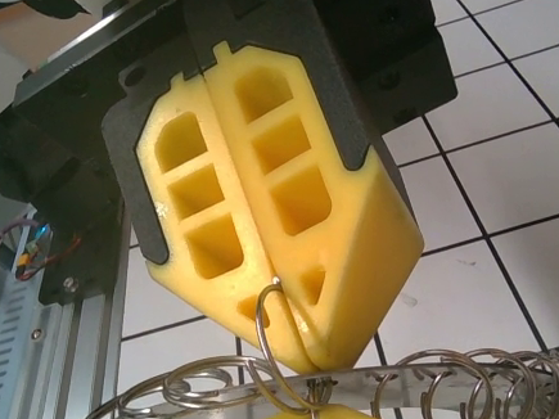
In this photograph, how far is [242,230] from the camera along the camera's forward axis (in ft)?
0.313

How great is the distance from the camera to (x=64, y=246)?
49.0 cm

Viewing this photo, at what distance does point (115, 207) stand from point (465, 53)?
39.1 cm

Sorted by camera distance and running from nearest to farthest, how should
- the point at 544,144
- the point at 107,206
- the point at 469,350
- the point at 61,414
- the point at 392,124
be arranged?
the point at 392,124, the point at 469,350, the point at 61,414, the point at 544,144, the point at 107,206

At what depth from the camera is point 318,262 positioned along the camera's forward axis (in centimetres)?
8.8

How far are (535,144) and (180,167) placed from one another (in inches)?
15.63

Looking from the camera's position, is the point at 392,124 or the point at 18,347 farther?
the point at 18,347

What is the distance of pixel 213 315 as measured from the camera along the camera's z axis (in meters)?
0.095

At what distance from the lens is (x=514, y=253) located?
356 mm

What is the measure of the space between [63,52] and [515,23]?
534 mm

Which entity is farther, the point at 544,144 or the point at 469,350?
the point at 544,144

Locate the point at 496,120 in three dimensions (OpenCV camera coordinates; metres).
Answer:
(0.195, -0.080, 0.452)

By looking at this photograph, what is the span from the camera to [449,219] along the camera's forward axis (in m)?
0.394

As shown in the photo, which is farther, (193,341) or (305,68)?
(193,341)

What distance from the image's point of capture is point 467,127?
0.456 meters

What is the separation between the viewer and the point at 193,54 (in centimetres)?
11.1

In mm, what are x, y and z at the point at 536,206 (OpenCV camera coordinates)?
(196, -3, 378)

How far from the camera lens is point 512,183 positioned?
40.0 cm

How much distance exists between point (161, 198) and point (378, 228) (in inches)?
1.72

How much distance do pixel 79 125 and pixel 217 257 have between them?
0.058 meters

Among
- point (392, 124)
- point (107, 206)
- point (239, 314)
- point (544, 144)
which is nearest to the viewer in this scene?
point (239, 314)

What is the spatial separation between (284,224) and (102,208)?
437 millimetres

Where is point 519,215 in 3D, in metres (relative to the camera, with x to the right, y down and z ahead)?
(0.183, 0.004, 0.377)
